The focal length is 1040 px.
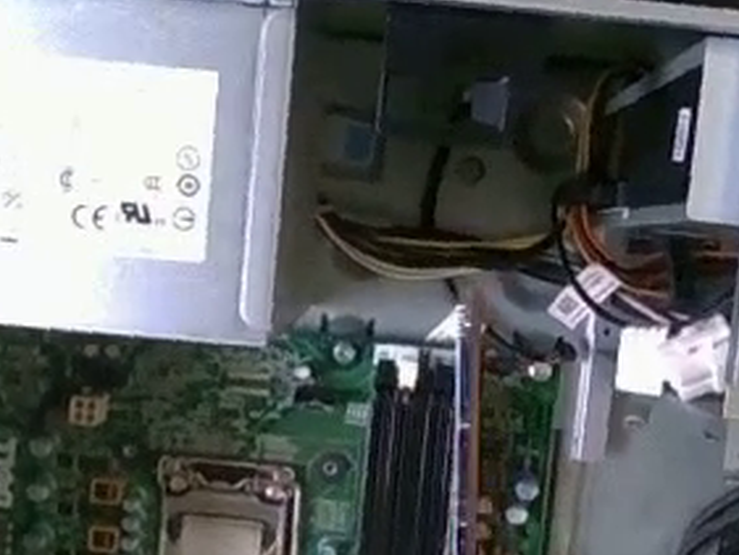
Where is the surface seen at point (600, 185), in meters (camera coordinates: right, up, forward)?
(0.070, 0.027, 0.315)

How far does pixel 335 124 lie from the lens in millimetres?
387

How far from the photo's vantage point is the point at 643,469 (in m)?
0.398

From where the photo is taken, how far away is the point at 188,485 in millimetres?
380

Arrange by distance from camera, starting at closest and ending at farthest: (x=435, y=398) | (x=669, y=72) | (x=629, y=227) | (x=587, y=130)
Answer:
(x=669, y=72) → (x=629, y=227) → (x=587, y=130) → (x=435, y=398)

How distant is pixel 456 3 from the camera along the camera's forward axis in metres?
0.229

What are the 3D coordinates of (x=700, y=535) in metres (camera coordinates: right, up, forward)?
(0.127, -0.099, 0.389)

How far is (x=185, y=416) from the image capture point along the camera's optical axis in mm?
383

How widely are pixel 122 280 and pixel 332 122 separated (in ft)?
0.542

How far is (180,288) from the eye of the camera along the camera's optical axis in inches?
9.38

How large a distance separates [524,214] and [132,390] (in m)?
0.159

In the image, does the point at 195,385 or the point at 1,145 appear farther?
the point at 195,385

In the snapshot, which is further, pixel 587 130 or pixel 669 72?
pixel 587 130

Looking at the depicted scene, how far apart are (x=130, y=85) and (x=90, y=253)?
3.9cm

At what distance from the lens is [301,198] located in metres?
0.295

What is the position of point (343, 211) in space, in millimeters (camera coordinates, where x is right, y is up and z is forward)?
(-10, 24, 387)

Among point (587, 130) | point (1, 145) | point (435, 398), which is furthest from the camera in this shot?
point (435, 398)

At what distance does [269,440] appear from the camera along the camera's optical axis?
0.383m

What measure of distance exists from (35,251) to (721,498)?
276 millimetres

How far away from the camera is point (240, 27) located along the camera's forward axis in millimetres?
236

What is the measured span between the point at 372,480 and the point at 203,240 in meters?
0.166

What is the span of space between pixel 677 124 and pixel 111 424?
0.233 meters
